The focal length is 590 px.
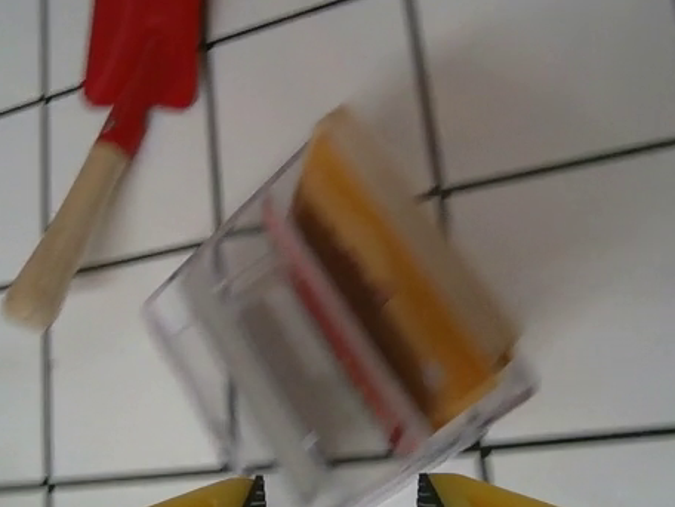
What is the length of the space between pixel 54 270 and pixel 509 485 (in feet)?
0.662

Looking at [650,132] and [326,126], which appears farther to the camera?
[650,132]

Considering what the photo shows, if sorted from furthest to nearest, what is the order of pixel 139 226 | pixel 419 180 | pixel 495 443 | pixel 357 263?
pixel 139 226
pixel 419 180
pixel 495 443
pixel 357 263

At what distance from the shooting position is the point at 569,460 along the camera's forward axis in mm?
202

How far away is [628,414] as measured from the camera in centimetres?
20.0

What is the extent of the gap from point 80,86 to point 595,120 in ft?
0.825

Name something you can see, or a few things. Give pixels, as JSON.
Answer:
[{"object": "box", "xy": [210, 338]}]

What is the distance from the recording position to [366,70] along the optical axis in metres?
0.261

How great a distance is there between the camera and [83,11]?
1.056 feet

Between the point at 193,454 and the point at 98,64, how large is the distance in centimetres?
19.6

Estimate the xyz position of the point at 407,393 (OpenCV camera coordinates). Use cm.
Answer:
(2.0, 4.0, 16.6)

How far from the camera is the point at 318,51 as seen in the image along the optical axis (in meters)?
0.271

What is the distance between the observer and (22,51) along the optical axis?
33.0 centimetres

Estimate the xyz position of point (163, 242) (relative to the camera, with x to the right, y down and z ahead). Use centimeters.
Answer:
(-8.2, -0.5, 27.4)

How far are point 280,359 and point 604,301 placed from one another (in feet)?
0.417

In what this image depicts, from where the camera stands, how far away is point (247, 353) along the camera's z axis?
0.187m

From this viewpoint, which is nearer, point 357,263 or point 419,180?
point 357,263

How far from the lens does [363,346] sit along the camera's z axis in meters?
0.172
